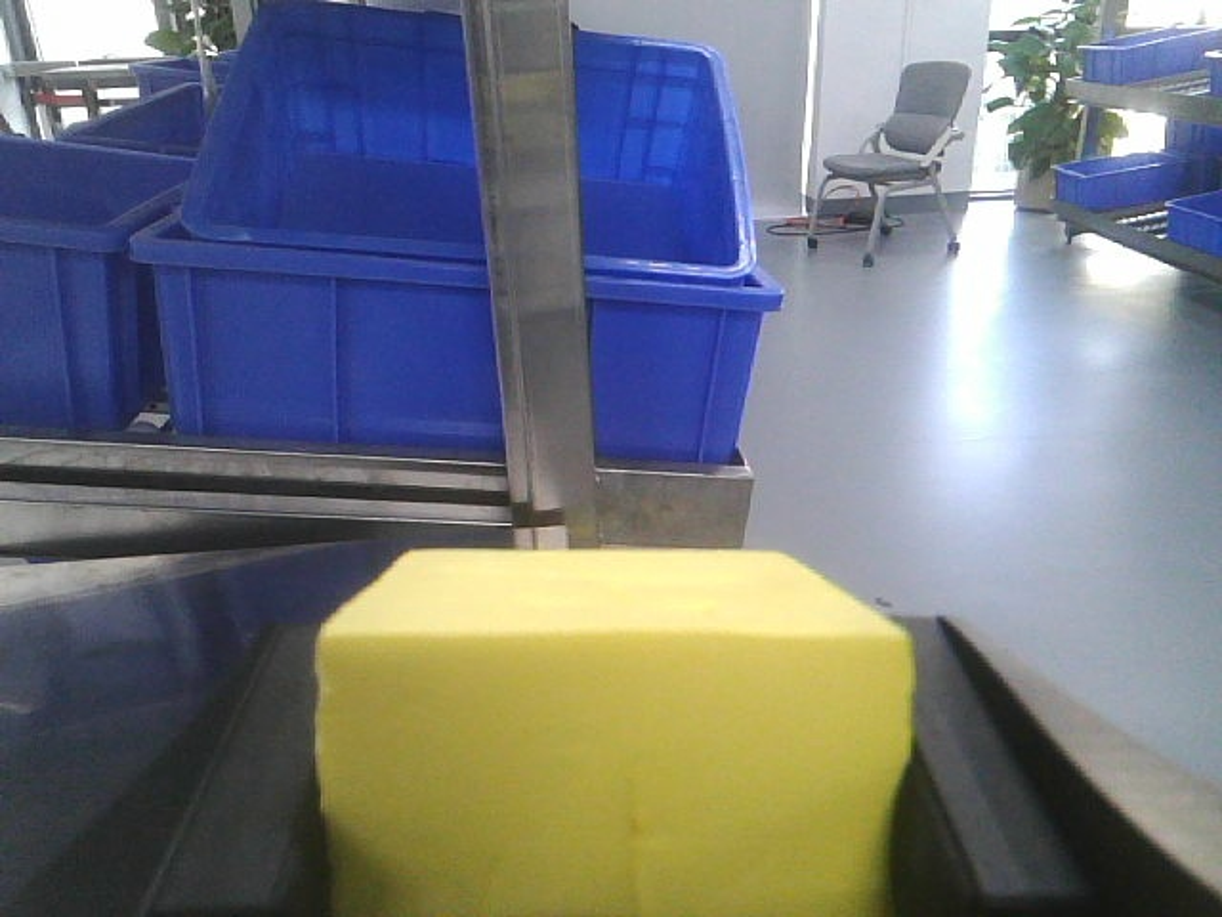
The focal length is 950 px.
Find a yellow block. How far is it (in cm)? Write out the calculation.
Pixel: (566, 734)
Endpoints: (319, 733), (909, 733)
Size in the image = 909 - 319 = 590 px
Real size: about 5.2 cm
Distance = focal length * real size / size in the image = 950 * 5.2 / 590 = 8.4 cm
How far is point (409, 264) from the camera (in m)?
0.657
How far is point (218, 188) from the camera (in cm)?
70.8
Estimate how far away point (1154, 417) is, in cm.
256.3
